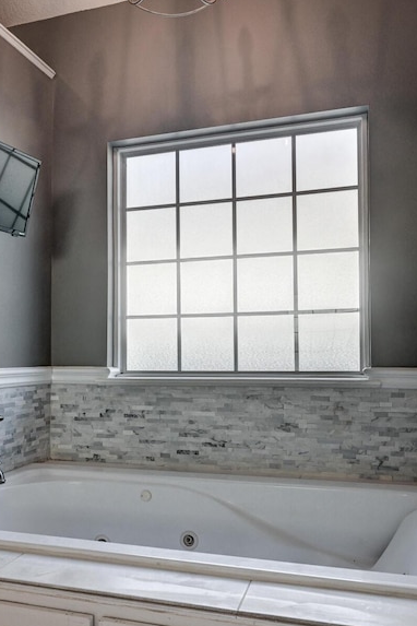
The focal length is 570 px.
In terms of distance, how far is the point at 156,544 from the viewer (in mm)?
2332

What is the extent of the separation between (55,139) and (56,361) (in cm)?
118

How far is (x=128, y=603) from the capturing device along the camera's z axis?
50.5 inches

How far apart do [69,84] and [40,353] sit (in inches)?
55.8

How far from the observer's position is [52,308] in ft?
9.56

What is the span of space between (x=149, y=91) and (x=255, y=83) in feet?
1.76

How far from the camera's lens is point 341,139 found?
264 cm

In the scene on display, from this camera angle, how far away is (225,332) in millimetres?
2729

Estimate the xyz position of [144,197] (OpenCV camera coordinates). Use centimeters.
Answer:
(-33, -59, 290)

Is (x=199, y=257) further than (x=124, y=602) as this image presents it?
Yes

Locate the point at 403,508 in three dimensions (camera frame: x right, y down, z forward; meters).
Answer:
(0.73, 0.74, 2.19)

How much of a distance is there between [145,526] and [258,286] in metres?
1.18

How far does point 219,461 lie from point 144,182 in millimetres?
1433

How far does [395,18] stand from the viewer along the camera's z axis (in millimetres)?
2513

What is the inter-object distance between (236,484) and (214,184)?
1418mm

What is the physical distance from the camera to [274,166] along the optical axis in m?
2.72

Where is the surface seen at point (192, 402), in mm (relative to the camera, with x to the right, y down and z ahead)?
(-77, 417, 2627)

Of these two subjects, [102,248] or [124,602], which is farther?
[102,248]

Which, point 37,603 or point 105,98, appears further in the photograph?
point 105,98

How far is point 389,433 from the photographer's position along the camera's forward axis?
242 cm

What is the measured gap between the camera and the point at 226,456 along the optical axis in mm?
2567
